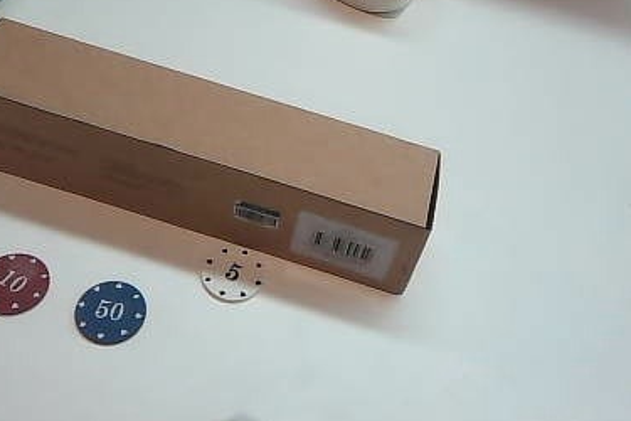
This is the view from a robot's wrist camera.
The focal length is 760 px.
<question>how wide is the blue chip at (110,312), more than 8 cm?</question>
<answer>Nope</answer>
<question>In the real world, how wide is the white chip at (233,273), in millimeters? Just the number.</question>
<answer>35</answer>
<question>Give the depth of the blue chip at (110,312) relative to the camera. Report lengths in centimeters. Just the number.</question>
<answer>43.0</answer>
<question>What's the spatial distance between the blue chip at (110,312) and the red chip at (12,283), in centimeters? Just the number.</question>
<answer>5.8</answer>
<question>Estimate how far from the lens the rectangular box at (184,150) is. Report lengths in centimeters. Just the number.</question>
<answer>43.5</answer>
